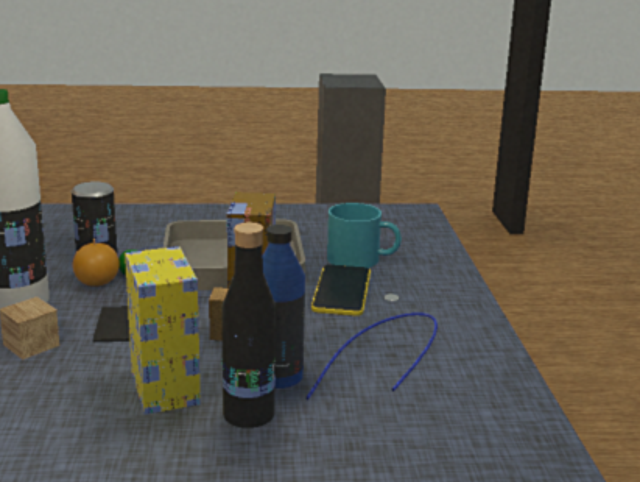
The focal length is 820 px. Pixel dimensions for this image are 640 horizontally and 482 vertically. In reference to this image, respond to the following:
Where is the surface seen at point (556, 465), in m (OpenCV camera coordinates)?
(0.253, 0.239, 0.897)

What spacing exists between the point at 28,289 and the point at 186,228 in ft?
1.070

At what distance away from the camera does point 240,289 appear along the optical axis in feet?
2.919

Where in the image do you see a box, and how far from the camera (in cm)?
(164, 329), 92.9 cm

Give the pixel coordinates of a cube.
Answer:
(30,328)

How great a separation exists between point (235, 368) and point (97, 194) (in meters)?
0.504

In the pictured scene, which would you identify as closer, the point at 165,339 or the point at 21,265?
the point at 165,339

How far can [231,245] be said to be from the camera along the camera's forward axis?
1.142 meters

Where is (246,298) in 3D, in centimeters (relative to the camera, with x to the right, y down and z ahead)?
(-7.9, 6.2, 88.9)

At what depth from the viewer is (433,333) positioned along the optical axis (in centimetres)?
115.3

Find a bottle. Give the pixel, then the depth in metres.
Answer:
(288,304), 0.979 metres

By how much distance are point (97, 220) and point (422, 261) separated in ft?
1.757

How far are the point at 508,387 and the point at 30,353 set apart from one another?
1.997 feet

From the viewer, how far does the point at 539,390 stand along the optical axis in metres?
1.031

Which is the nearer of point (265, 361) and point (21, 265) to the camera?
point (265, 361)

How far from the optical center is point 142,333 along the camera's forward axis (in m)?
0.921

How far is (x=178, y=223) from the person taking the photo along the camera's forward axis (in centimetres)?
142.2

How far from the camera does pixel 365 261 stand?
1.347 meters

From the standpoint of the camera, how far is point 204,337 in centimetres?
112.9
